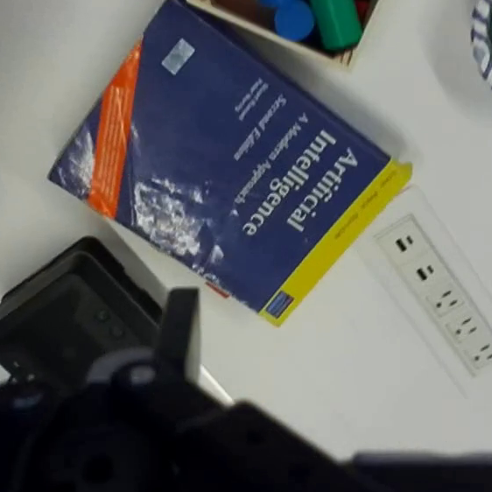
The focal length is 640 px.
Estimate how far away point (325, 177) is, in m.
0.534
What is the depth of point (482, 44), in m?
0.501
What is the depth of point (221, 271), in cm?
56.4
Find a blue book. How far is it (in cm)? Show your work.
Location: (219, 160)
Opposite edges: (135, 98), (342, 253)
Apparent size = √((342 − 135)² + (253 − 98)²) = 259 px
Actual size ≈ 21.8 cm
Distance = focal length × actual size ÷ apparent size = 640 × 21.8 ÷ 259 = 53.9 cm
